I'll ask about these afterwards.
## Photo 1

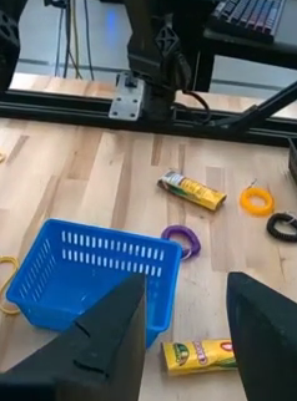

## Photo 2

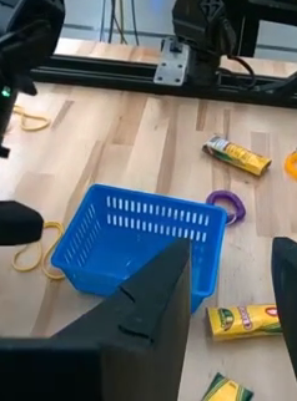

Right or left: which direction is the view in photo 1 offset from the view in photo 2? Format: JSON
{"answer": "right"}
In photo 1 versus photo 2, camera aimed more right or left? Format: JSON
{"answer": "right"}
